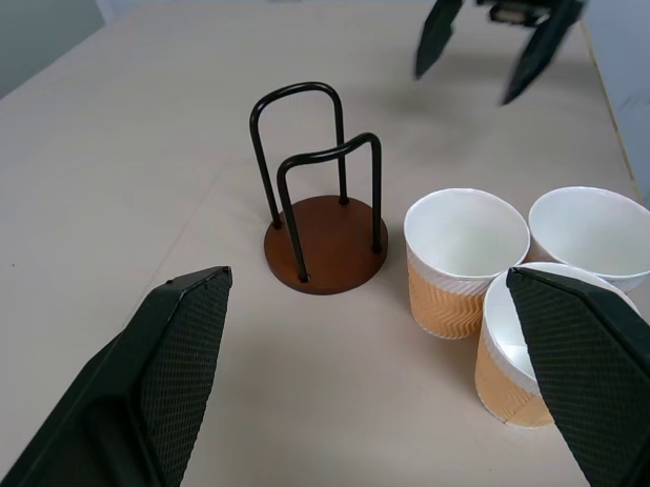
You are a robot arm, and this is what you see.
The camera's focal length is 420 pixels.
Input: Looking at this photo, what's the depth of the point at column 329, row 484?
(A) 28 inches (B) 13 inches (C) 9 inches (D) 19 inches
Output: (C) 9 inches
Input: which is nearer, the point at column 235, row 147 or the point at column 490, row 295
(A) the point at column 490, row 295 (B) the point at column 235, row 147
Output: (A) the point at column 490, row 295
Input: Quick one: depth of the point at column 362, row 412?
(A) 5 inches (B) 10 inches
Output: (B) 10 inches
